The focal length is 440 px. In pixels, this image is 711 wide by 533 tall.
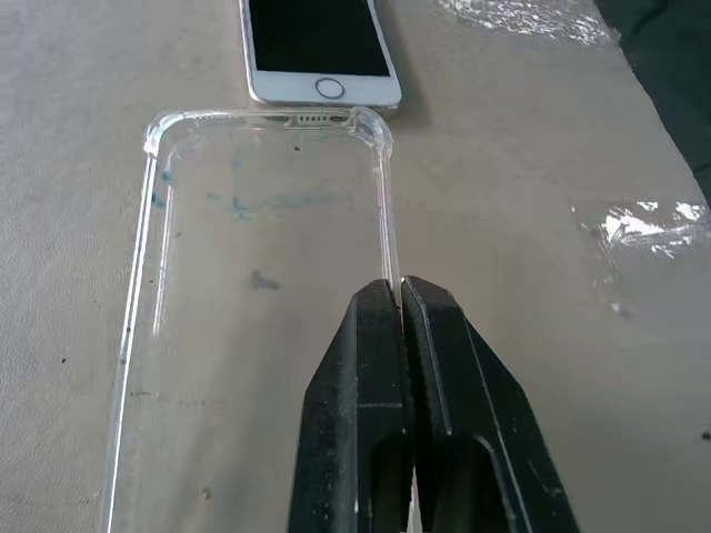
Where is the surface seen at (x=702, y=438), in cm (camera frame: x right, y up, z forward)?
(10.4, -5.1, 12.9)

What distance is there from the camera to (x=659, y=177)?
0.609ft

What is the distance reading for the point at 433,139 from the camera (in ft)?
0.554

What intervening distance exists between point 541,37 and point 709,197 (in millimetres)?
112

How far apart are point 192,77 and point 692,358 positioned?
0.654ft

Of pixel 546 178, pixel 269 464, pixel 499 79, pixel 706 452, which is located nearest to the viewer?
pixel 269 464

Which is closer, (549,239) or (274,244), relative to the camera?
(274,244)

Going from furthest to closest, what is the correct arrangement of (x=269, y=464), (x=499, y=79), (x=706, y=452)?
(x=499, y=79), (x=706, y=452), (x=269, y=464)

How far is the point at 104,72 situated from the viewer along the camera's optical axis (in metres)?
0.154

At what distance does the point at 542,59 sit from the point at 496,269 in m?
0.132

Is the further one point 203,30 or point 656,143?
point 656,143

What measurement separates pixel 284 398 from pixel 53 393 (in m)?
0.055

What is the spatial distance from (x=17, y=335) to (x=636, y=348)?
0.584 ft

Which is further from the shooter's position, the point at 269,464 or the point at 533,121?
the point at 533,121

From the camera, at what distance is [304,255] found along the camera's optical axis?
13.2 cm

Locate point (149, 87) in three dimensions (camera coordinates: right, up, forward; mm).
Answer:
(-73, 64, 154)

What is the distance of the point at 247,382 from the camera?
0.367 ft

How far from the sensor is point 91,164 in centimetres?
13.5

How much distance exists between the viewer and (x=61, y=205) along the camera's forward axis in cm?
12.6

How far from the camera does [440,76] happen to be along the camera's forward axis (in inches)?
7.47

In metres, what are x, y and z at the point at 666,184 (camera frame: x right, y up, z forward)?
(0.132, 0.035, 0.184)

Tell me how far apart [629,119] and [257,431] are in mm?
211

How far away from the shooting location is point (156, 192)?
13.3 cm
